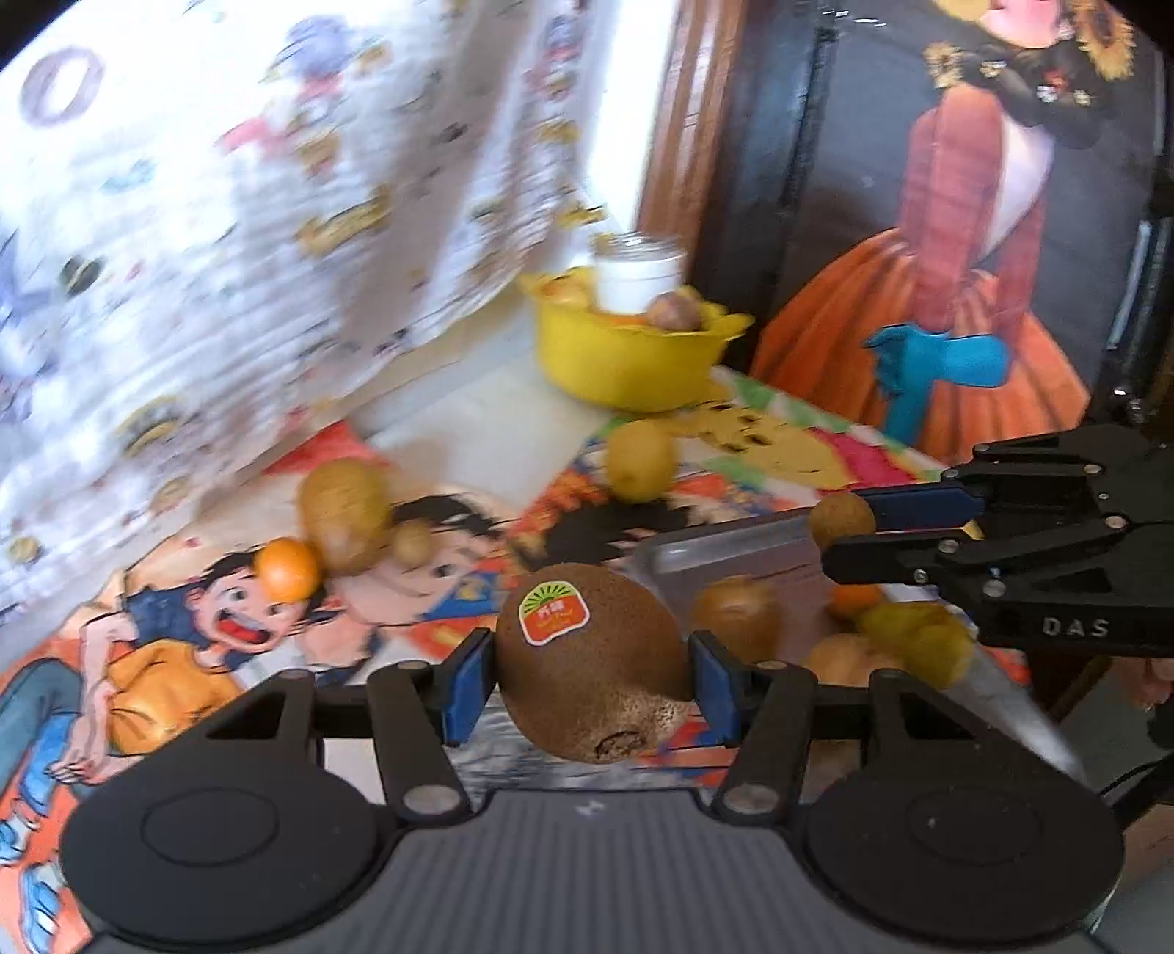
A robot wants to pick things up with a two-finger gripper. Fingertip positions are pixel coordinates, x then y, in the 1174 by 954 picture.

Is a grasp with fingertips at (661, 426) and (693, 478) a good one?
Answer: No

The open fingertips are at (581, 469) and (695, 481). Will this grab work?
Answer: Yes

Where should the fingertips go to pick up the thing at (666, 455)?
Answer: [[586, 465], [688, 476]]

